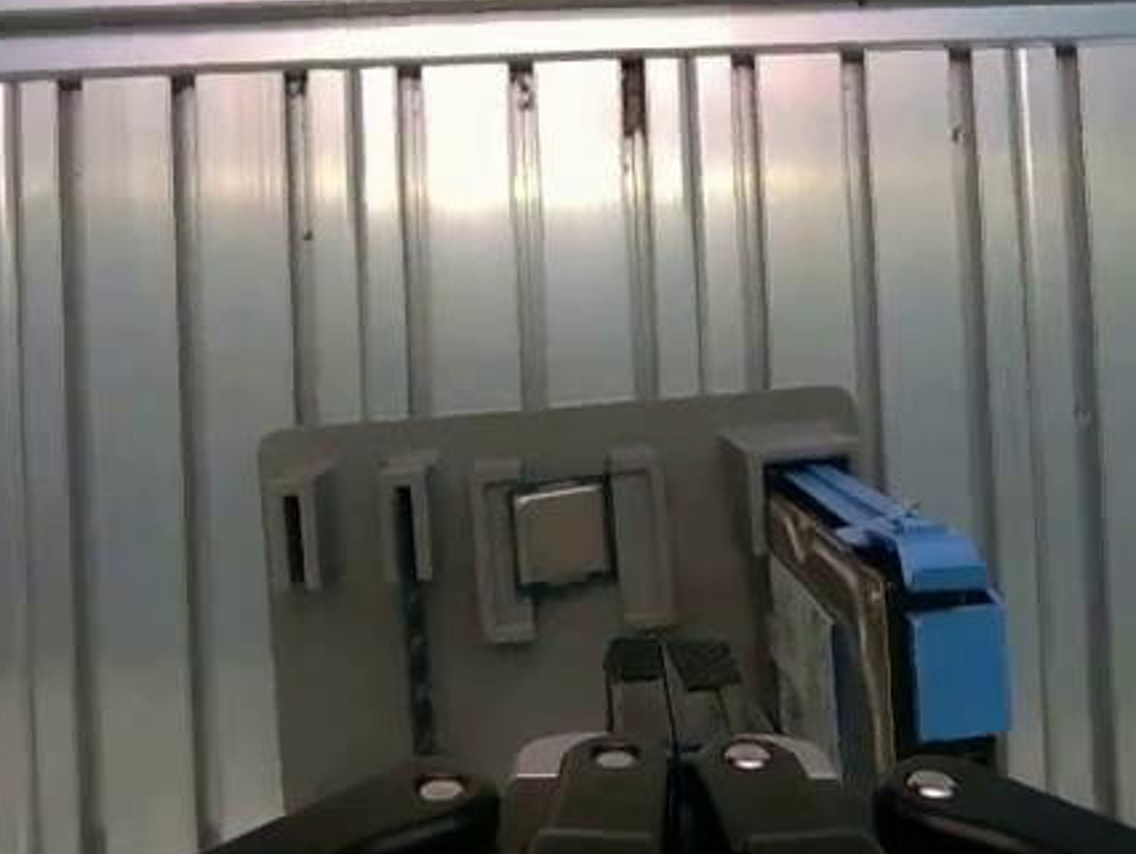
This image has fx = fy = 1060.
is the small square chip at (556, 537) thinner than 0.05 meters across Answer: Yes
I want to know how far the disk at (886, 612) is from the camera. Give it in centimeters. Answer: Estimated at 22 centimeters.
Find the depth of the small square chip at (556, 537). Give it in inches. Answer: Looks like 14 inches.
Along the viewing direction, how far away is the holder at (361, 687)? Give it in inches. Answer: Around 14 inches.
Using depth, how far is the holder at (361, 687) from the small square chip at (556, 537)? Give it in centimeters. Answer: approx 8 centimeters
